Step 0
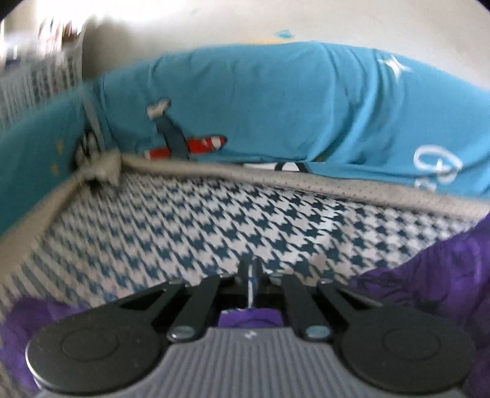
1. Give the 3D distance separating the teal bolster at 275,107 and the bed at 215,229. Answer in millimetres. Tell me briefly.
~163 millimeters
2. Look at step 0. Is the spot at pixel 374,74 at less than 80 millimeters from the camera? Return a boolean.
false
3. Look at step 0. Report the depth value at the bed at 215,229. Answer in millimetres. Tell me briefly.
Close to 218 millimeters.
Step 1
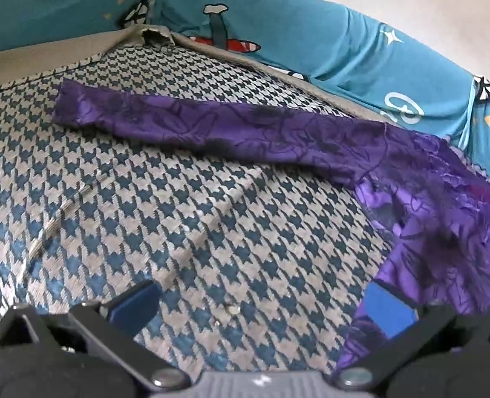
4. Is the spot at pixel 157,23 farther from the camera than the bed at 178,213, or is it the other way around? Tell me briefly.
The spot at pixel 157,23, I'd say.
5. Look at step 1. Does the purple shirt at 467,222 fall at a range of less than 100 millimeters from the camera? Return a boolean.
false
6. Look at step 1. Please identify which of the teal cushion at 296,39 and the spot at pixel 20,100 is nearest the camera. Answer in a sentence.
The spot at pixel 20,100 is closer.
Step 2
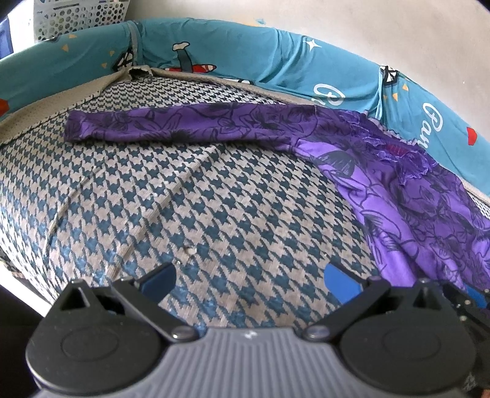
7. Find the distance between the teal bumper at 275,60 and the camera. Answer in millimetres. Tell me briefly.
Close to 462 millimeters.
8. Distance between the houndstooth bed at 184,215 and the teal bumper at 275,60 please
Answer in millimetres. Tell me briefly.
Around 455 millimeters, point to point.
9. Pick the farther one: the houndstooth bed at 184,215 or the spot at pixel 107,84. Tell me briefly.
The spot at pixel 107,84, I'd say.
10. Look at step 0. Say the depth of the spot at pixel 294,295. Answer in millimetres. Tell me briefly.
Roughly 79 millimeters.
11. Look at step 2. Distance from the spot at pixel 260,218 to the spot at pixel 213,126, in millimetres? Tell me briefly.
~182 millimeters
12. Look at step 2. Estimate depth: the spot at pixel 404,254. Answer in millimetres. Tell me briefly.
Close to 203 millimeters.
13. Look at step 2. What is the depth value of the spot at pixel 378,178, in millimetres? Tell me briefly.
321 millimeters from the camera.
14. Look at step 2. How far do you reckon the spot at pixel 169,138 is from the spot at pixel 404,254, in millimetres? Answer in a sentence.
My estimate is 324 millimeters.
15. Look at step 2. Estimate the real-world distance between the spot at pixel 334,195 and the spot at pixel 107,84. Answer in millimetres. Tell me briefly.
Close to 525 millimeters.
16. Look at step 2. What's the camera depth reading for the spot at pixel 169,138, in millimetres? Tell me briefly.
290 millimeters, roughly.
